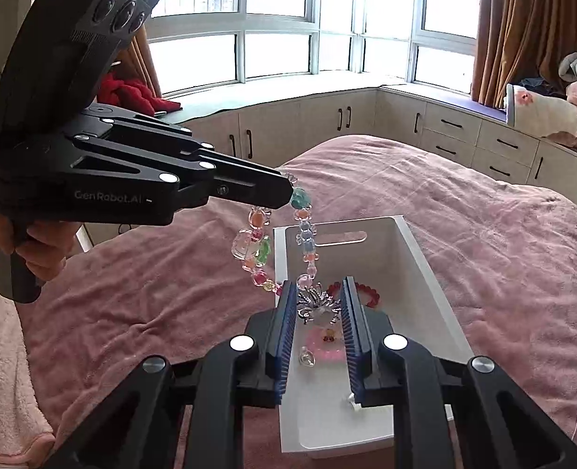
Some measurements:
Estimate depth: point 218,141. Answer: Roughly 107.9 centimetres.
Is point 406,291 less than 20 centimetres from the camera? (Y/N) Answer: N
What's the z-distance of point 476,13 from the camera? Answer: Its depth is about 127.6 centimetres.
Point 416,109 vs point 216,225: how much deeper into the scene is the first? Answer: About 94.8 centimetres.
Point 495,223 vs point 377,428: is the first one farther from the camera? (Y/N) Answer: Y
